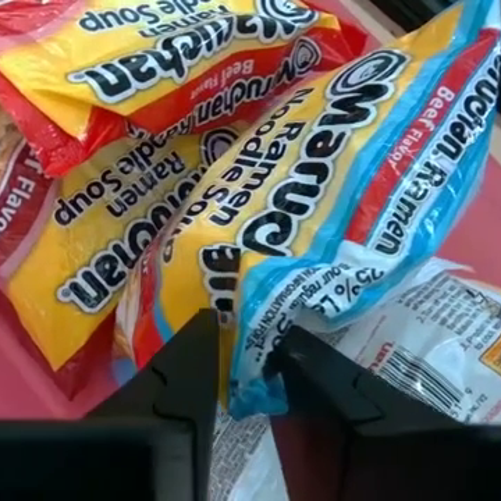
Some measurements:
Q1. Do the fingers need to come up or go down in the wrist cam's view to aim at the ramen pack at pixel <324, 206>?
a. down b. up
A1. b

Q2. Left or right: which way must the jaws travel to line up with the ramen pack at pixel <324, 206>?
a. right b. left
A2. a

